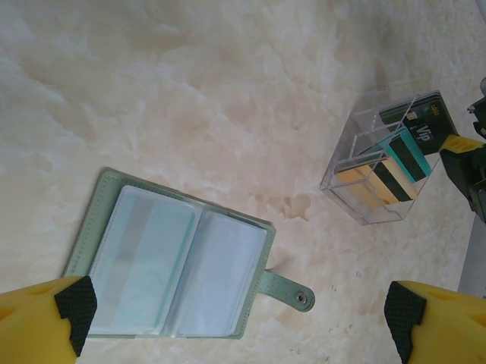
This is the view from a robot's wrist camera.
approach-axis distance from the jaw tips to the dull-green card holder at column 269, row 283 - 0.14 meters
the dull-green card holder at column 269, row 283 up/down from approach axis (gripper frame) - down: 0.13 meters
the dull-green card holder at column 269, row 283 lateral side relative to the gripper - right
